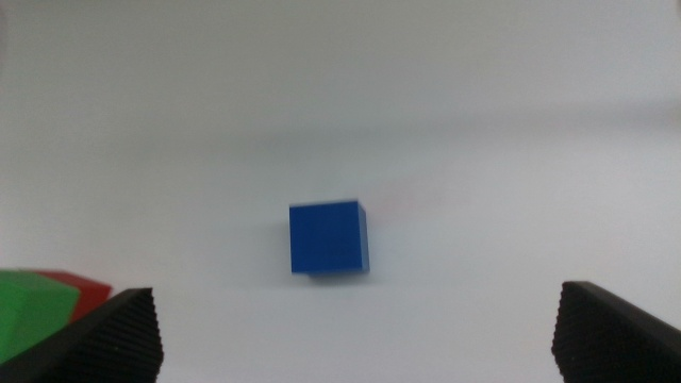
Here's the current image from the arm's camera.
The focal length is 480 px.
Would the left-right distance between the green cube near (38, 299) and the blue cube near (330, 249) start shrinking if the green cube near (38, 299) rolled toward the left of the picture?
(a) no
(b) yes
a

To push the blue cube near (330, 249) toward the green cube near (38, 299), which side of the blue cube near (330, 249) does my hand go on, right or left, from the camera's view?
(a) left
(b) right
b

